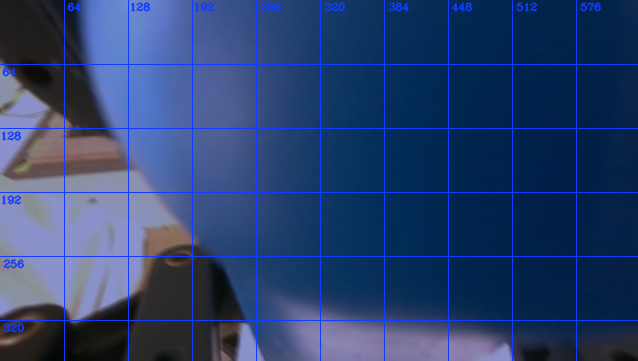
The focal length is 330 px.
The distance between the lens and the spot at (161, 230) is 0.439 metres.
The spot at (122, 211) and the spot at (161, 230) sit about 0.879 metres from each other.
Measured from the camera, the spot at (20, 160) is 1.370 metres away.
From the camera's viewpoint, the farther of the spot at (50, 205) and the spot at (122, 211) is the spot at (122, 211).
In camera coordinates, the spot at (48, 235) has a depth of 0.335 metres.
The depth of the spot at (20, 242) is 0.317 metres.
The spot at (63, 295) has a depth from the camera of 0.322 metres.
